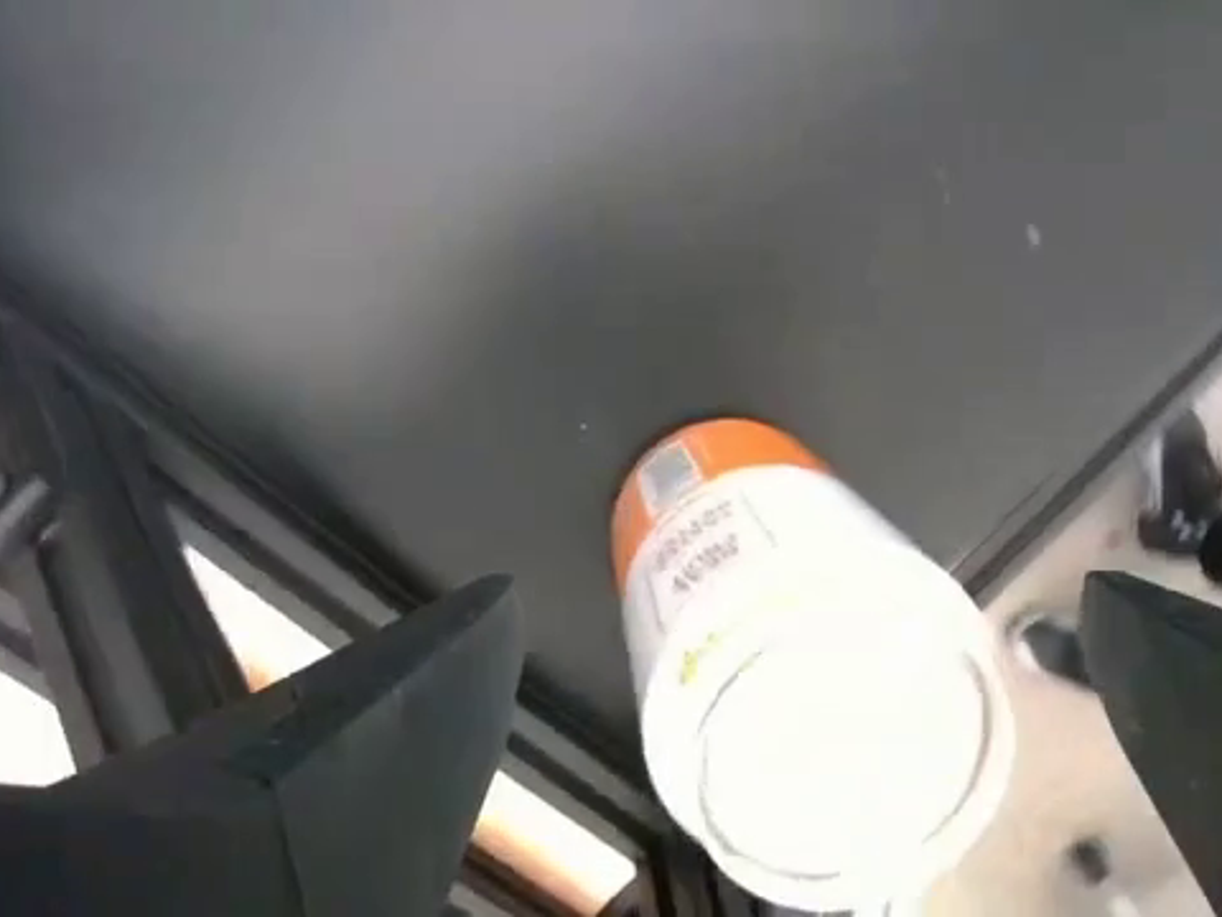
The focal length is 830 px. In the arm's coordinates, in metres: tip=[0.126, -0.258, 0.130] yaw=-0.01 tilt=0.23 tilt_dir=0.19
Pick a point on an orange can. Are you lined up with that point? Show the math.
Orange can: at (782, 648)
Spot straight below the gripper: (656, 391)
Offset right in the image: about 0.003 m
Offset up in the image: about -0.016 m
Image right, in the arm's axes = (cos(yaw), sin(yaw)) = (cos(-0.01), sin(-0.01)) = (1.000, -0.010)
Image up, in the arm's axes = (-sin(yaw), cos(yaw)) = (0.010, 1.000)
Move = offset right * image right + offset up * image up = 0.003 * (1.000, -0.010) + (-0.016) * (0.010, 1.000) = (0.003, -0.016) m
New position = tip + move = (0.126, -0.258) + (0.003, -0.016) = (0.129, -0.274) m
Distance to move = sqrt(0.003^2 + (-0.016)^2) = 0.016 m
Lined up (within 0.02 m)? 0.016 < 0.02, so yes
